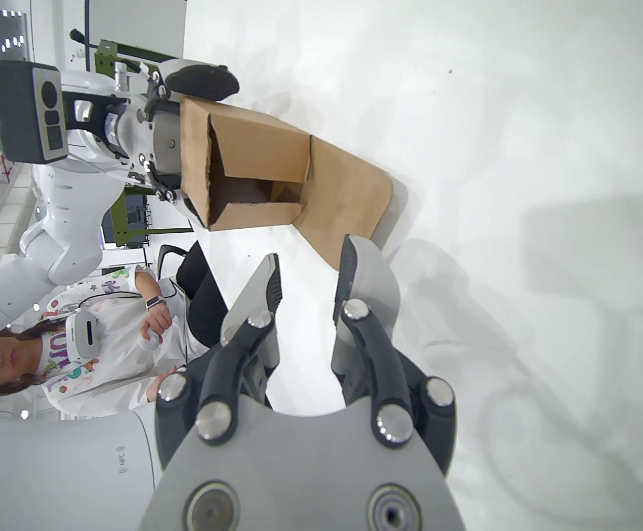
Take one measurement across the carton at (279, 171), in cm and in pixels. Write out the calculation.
Actual size ≈ 7.9 cm
Edges: (263, 226), (293, 127)
Apparent size = √((293 − 263)² + (226 − 127)²) = 103 px
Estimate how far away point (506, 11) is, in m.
0.081
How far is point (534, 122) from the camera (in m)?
0.083
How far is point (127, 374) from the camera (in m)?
0.732
